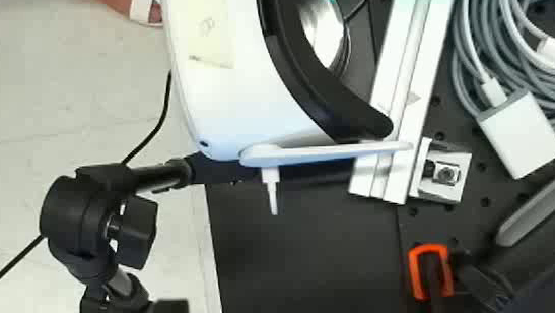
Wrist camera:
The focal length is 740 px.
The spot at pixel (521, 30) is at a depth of 50cm.
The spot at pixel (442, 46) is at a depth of 49cm.
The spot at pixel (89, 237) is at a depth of 33cm.
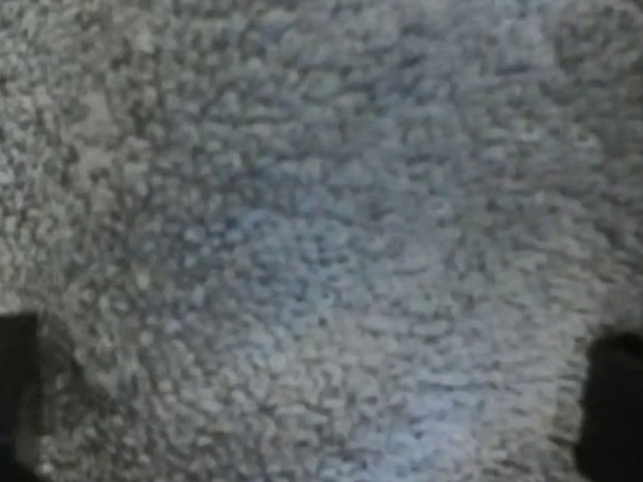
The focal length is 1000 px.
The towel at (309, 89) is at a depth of 16cm.
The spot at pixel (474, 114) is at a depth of 16cm.
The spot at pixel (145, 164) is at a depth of 16cm.
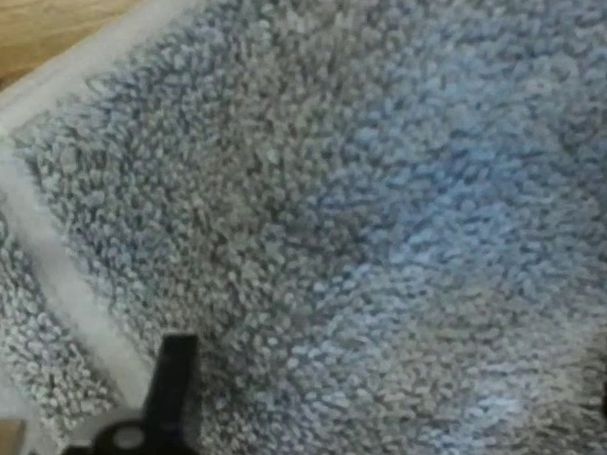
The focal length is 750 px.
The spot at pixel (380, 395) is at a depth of 17cm.
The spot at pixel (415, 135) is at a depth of 16cm.
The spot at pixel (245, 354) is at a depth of 17cm.
